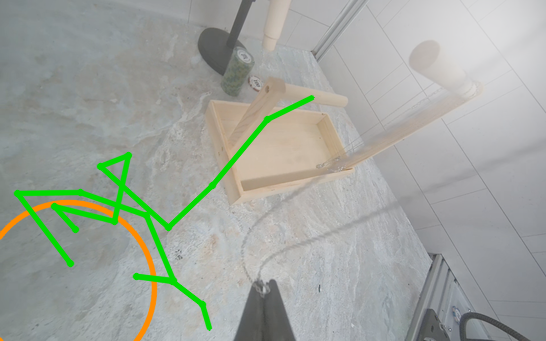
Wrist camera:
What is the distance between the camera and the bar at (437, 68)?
Maybe 13.8 cm.
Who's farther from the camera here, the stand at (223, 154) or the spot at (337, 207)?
The spot at (337, 207) is further.
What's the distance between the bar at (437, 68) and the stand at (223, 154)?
Somewhere around 23.3 cm.
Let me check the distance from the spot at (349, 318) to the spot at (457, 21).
Approximately 65.2 cm.
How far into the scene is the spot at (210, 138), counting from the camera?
30.5 cm from the camera.
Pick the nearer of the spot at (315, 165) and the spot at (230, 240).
The spot at (230, 240), by the look of it.
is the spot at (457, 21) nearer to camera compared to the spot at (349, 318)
no
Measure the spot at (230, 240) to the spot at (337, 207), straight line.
Roughly 25.0 cm.
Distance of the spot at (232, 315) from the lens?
22.8 cm, roughly.
